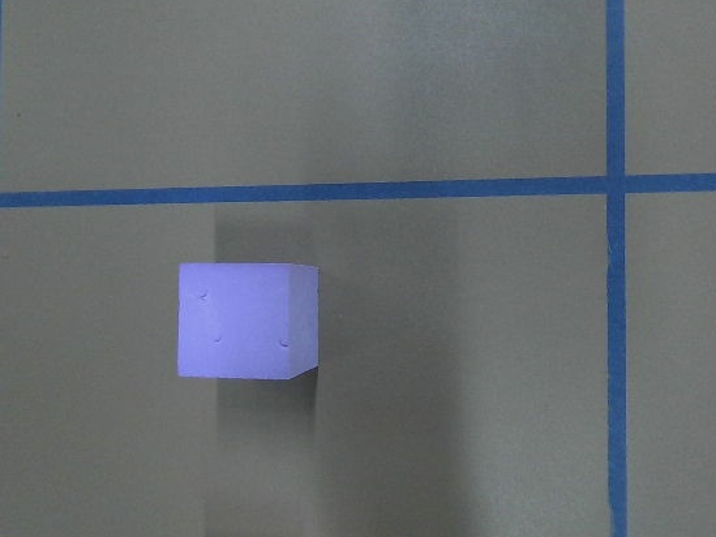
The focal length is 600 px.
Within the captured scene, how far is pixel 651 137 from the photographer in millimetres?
336

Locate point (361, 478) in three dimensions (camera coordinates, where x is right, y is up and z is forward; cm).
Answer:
(0.2, -12.7, 36.2)

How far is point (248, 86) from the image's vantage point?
15.03 inches

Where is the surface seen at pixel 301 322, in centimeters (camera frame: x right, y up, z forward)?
(-3.1, -3.0, 33.4)

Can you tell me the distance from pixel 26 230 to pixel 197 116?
0.460 feet

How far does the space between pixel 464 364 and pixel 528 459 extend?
6.5 cm

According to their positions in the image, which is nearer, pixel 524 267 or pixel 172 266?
pixel 524 267

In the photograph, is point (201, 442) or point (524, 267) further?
point (201, 442)

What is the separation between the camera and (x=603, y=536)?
13.20 inches

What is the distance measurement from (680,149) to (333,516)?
0.29 m

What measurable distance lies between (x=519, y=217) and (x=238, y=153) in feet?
0.58

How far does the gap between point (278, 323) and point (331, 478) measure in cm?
11.6

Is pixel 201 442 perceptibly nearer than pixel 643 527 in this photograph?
No

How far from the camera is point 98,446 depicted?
0.40 m

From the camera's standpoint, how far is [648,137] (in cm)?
33.6

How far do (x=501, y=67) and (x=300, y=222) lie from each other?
15.1 cm

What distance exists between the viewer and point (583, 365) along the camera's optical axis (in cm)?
34.0

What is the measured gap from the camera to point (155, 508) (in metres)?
0.39

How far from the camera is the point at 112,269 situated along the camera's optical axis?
396 mm

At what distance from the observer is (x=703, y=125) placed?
13.04 inches

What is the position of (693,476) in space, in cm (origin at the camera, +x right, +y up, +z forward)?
(18.6, -11.6, 32.7)
